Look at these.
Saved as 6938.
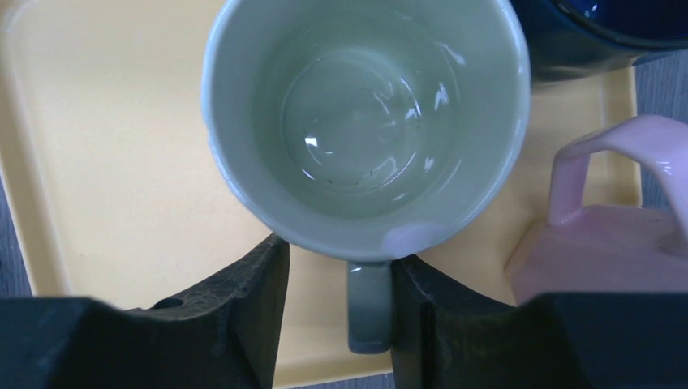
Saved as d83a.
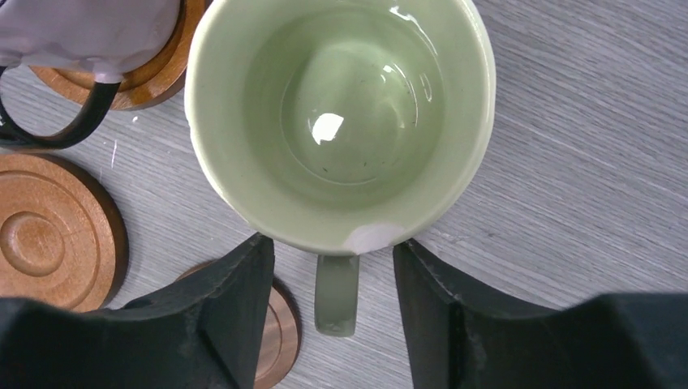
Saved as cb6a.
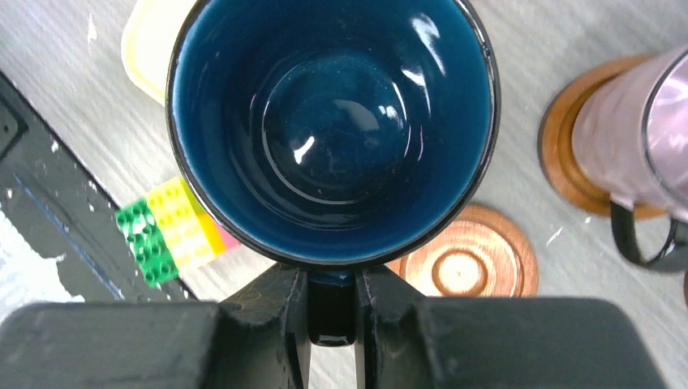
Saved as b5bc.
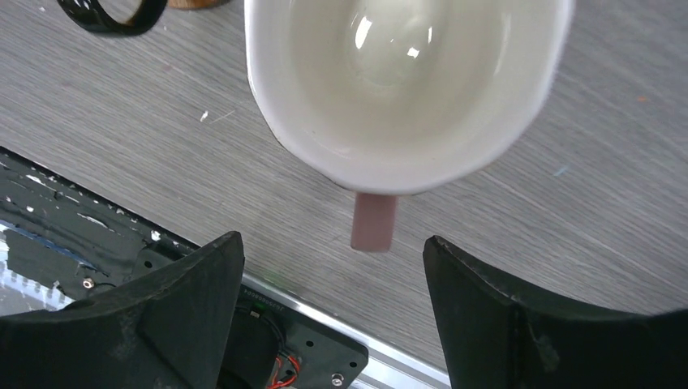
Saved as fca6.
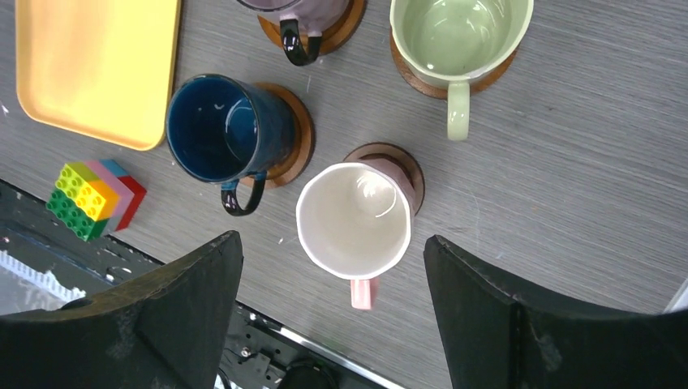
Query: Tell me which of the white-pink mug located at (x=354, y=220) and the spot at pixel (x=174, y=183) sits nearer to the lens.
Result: The nearer one is the white-pink mug located at (x=354, y=220).
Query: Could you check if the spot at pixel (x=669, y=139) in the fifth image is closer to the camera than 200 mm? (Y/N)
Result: N.
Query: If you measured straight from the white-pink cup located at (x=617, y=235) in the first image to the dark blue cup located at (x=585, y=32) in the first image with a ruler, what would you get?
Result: I'd say 66 mm.
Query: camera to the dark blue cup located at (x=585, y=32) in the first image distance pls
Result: Estimated at 100 mm.
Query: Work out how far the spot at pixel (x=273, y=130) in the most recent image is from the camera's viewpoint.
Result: Roughly 297 mm from the viewpoint.
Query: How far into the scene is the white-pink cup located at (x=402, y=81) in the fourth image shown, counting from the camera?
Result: Roughly 203 mm.
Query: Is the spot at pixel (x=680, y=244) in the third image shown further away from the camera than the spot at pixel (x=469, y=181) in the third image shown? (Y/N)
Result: Y.
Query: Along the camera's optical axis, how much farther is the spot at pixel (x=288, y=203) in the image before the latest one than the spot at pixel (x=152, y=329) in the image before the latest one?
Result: The gap is 168 mm.
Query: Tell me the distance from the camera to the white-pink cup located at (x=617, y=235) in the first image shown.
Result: Looks like 116 mm.
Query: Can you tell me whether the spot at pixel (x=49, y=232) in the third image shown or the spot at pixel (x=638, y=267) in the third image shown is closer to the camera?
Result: It's the spot at pixel (x=638, y=267) in the third image shown.
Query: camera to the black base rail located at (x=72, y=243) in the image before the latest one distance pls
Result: Roughly 279 mm.
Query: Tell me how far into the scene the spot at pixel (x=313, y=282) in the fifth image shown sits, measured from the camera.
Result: I'd estimate 393 mm.
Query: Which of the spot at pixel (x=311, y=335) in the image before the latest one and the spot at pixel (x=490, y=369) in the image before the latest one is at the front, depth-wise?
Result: Pretty sure it's the spot at pixel (x=490, y=369) in the image before the latest one.
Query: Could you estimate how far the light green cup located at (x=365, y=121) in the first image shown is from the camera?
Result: Maybe 146 mm.
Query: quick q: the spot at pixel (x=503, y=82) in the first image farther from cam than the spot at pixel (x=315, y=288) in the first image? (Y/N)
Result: N.
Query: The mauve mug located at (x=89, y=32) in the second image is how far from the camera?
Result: 132 mm from the camera.
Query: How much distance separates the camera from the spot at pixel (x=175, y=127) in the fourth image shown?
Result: About 231 mm.
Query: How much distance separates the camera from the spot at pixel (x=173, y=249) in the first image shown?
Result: Maybe 186 mm.
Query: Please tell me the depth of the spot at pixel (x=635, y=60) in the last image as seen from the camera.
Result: It's about 279 mm away.
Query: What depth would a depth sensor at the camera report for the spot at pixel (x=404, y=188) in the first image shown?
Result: Roughly 134 mm.
